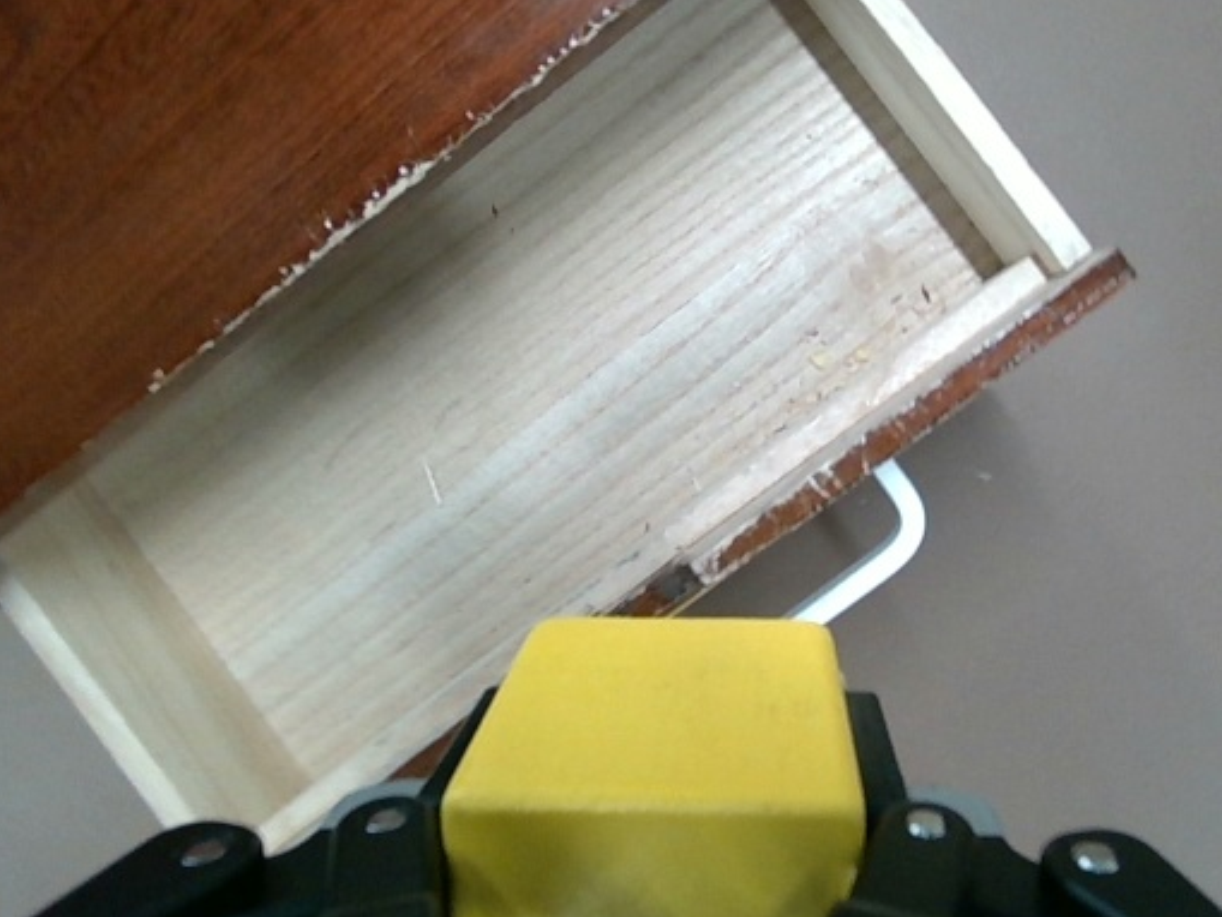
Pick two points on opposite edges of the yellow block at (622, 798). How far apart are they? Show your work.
Actual size ≈ 4.9 cm
Opposite edges: (445, 798), (860, 798)
Size in pixels = 860 - 445 = 415 px
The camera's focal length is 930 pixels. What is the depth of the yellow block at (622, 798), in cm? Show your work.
Depth = focal length · actual size / size in pixels = 930 · 4.9 / 415 = 11.0 cm
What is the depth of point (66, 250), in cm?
24.2
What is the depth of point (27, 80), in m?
0.243
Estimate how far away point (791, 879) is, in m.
0.108
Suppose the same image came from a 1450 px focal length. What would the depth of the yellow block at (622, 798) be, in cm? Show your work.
Depth = focal length · actual size / size in pixels = 1450 · 4.9 / 415 = 17.1 cm
